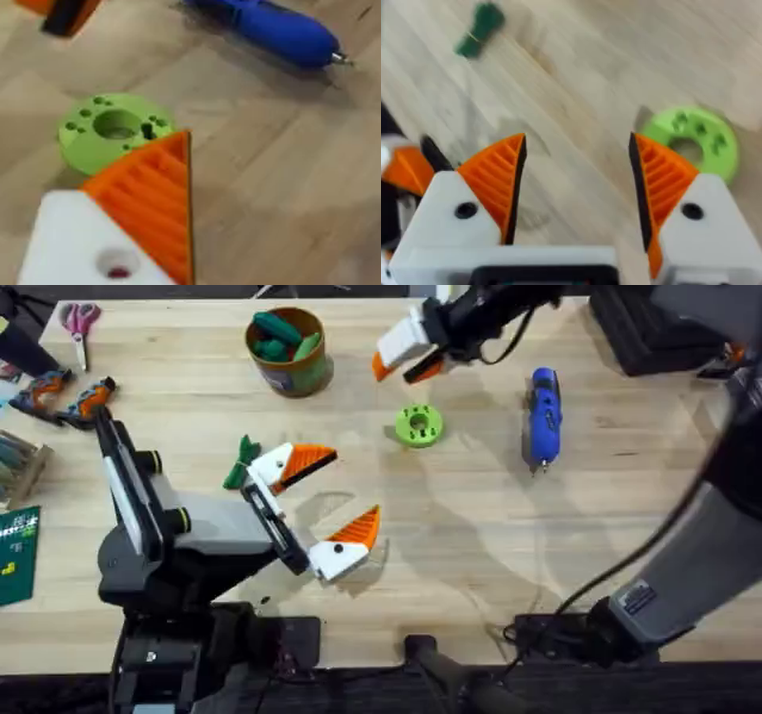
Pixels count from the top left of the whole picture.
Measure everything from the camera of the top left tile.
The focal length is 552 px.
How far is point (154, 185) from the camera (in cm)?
18.4
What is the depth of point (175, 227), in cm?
17.3
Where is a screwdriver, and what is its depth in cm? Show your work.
Location: (261, 17)
Edges: (253, 44), (272, 2)
Apparent span = √((272 - 253)² + (44 - 2)²) = 46 px
True span ≈ 4.6 cm
Distance from the camera = focal length · true span / apparent span = 552 · 4.6 / 46 = 55.2 cm
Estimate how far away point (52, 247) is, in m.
0.159
